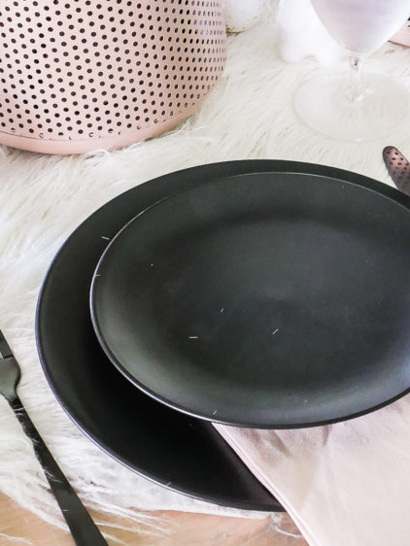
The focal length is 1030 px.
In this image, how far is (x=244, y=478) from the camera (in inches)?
17.4

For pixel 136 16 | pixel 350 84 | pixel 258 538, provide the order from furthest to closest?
pixel 350 84, pixel 136 16, pixel 258 538

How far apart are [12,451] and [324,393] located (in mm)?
145

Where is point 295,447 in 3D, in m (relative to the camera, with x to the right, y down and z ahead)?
(0.04, 0.07, 0.45)

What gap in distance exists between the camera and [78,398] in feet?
1.52

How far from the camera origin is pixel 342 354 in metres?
0.46

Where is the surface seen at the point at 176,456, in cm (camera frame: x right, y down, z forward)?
(-1, 8, 45)

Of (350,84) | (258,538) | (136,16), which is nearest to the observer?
(258,538)

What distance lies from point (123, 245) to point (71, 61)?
5.2 inches

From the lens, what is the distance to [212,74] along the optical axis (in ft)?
2.11

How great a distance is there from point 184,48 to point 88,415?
0.25 meters

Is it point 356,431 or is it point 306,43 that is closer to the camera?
point 356,431

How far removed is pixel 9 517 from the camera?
468 millimetres

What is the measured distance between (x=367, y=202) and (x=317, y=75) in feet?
0.63

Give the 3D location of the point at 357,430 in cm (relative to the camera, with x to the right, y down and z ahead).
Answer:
(7, 7, 46)

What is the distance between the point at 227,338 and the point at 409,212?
117mm

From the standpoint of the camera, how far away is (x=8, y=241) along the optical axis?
0.59 metres

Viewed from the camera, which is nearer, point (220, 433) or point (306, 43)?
point (220, 433)

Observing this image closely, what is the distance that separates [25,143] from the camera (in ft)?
2.04

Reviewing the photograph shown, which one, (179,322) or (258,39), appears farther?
(258,39)

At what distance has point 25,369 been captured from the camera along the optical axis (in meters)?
0.52

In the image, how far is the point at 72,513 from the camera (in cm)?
45

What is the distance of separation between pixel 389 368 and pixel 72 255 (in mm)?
171
